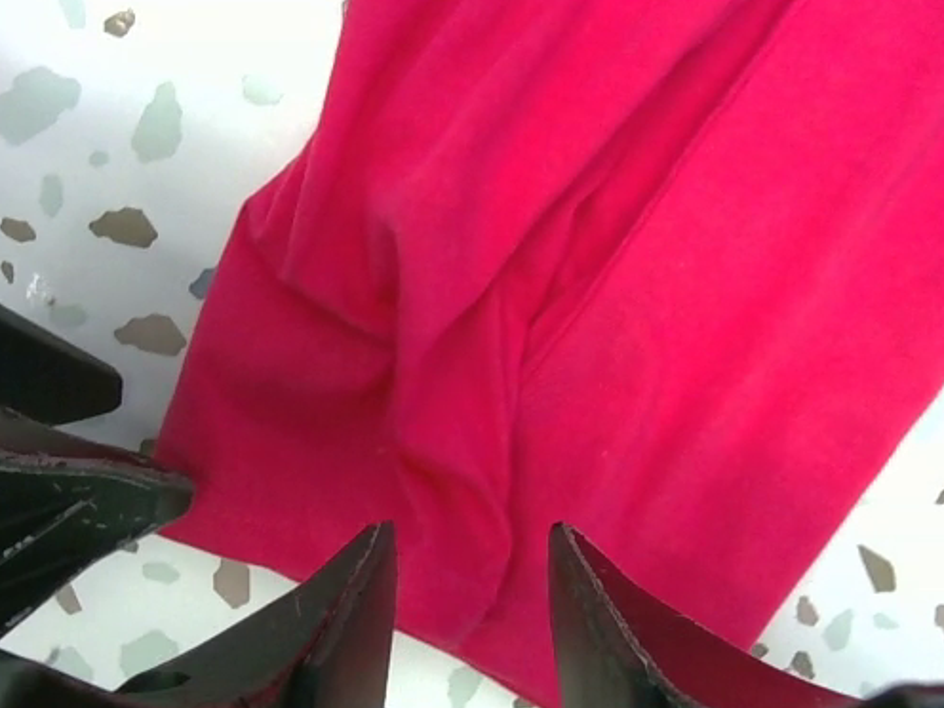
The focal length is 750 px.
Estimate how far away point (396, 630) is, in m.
0.227
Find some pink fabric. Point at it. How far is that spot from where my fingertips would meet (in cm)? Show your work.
Where the fingertips would meet: at (470, 545), depth ~ 14.9 cm
Pink fabric: at (629, 263), depth ~ 19.1 cm
Ahead = object depth - fingertip depth = 19.1 - 14.9 = 4.2 cm
Right of the fingertips ~ 4.0 cm
Down from the fingertips ~ -6.7 cm
Distance = sqrt(ahead**2 + right**2 + down**2) = sqrt(4.2**2 + 4.0**2 + (-6.7)**2) = 8.9 cm
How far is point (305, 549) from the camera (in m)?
0.217
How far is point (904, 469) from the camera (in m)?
0.219
